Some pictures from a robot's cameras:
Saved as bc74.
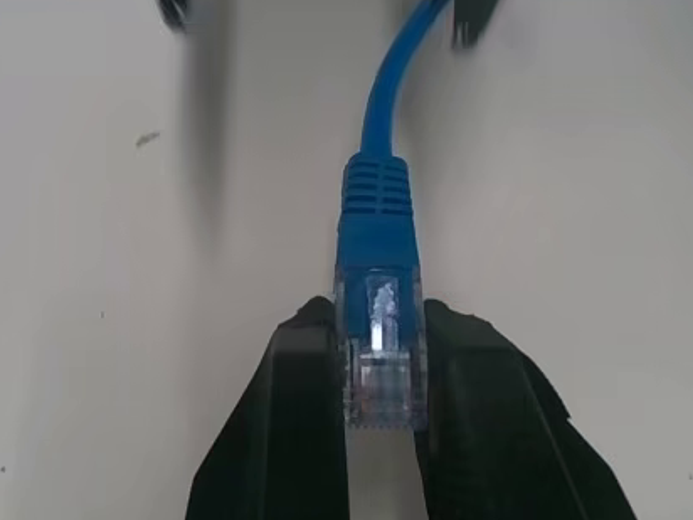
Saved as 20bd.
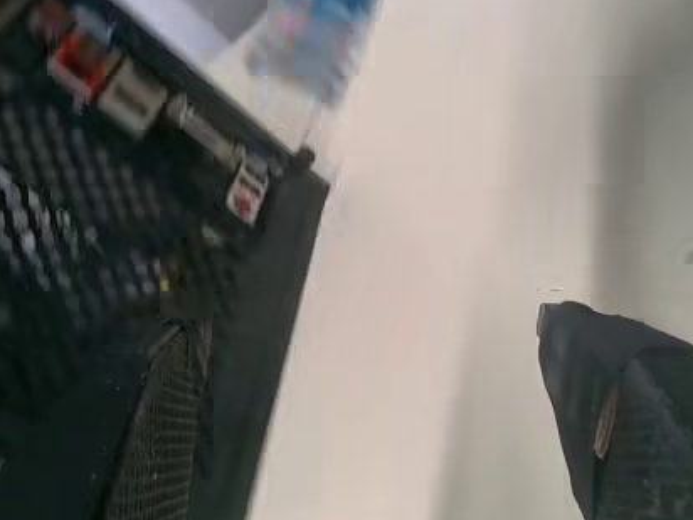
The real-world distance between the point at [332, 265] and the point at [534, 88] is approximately 10.4 cm.
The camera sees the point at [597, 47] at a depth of 22.7 cm.
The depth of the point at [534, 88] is 24.0 cm.
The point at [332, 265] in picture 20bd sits 27.7 cm from the camera.
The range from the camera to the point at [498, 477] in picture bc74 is 6.4 cm.
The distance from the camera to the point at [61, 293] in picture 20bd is 20.0 cm.
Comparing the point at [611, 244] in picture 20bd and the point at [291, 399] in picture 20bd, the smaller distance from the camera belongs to the point at [611, 244] in picture 20bd.
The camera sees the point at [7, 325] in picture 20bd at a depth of 18.3 cm.
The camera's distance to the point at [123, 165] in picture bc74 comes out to 15.0 cm.
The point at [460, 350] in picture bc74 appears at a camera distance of 7.7 cm.
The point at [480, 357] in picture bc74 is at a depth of 7.6 cm.
